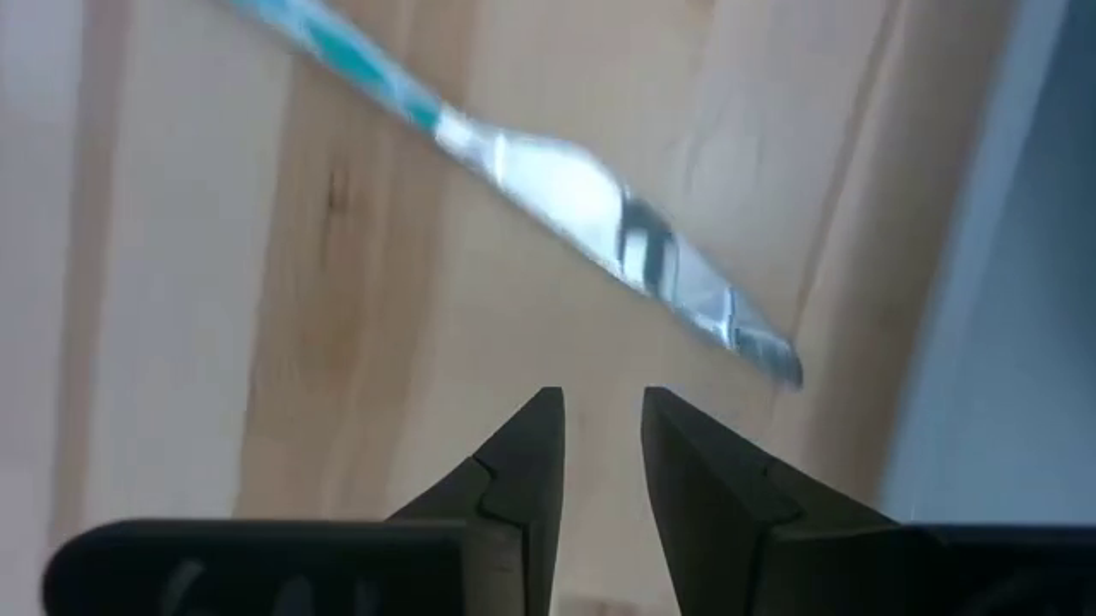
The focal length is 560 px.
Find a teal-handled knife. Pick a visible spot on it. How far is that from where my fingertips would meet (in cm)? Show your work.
Where the fingertips would meet: pixel (606, 406), depth ≈ 10.9 cm
Teal-handled knife: pixel (565, 189), depth ≈ 13.2 cm
Ahead = object depth - fingertip depth = 13.2 - 10.9 = 2.3 cm
Right of the fingertips ≈ -0.7 cm
Down from the fingertips ≈ -4.7 cm
Distance = √(ahead² + right² + down²) = √(2.3² + (-0.7)² + (-4.7)²) = 5.3 cm
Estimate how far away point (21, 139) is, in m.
0.120
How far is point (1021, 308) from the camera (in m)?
0.146
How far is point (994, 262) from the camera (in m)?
0.143
